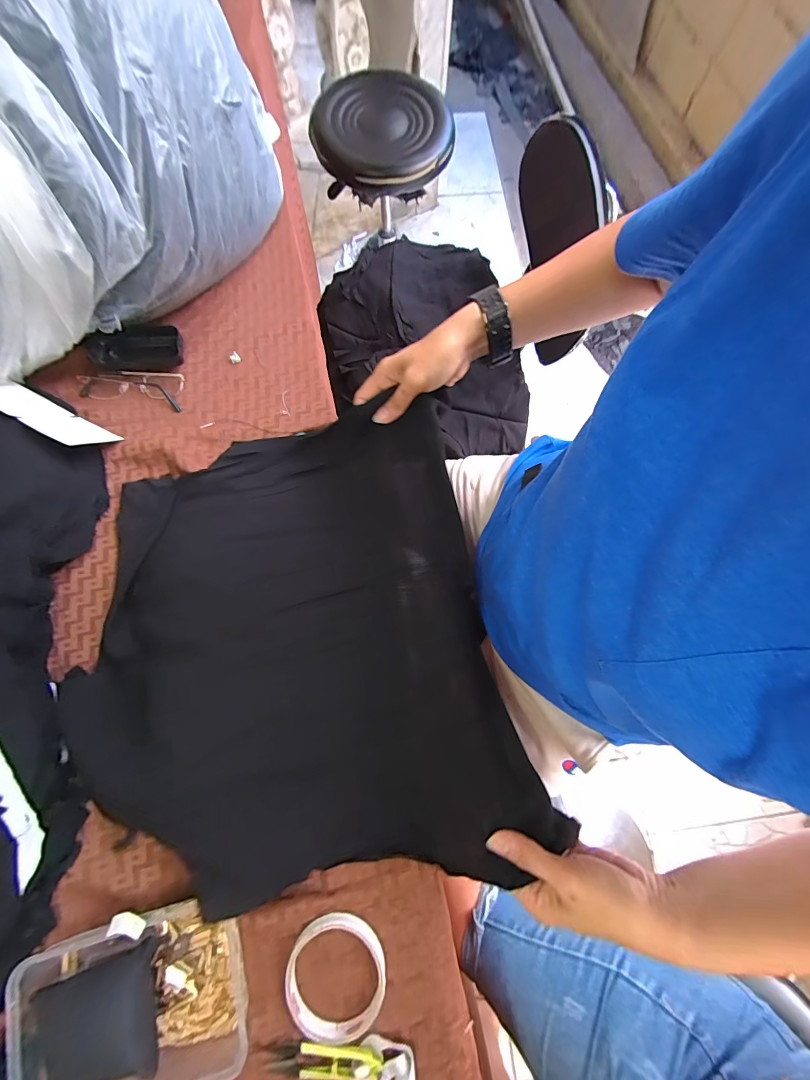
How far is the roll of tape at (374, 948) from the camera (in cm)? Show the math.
Edges: (335, 912), (335, 1045)
True size ≈ 11.6 cm
Apparent size = 1045 - 912 = 133 px
Focal length ≈ 370 px
Distance from the camera = focal length · true size / apparent size = 370 · 11.6 / 133 = 32.3 cm
